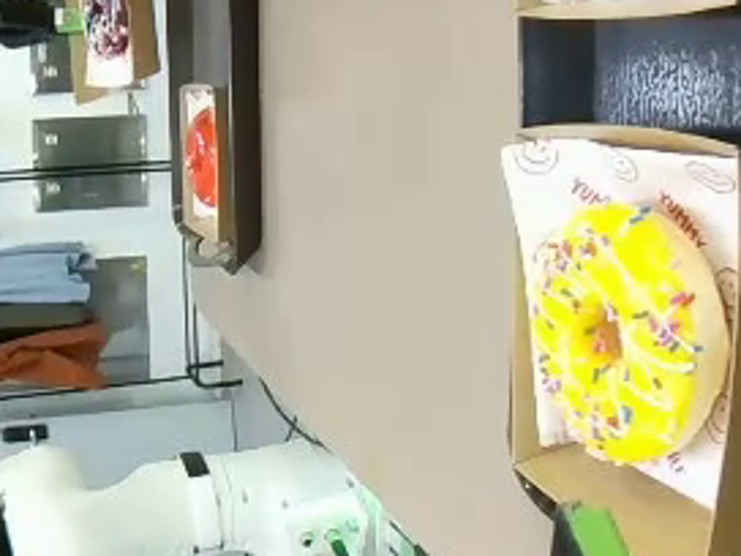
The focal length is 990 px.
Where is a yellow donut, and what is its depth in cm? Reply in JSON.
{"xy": [630, 333], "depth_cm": 31.6}
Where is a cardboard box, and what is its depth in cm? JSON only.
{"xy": [685, 538], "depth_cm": 30.1}
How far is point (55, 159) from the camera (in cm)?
439.2
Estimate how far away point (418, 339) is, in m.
0.580
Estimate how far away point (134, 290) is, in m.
4.565
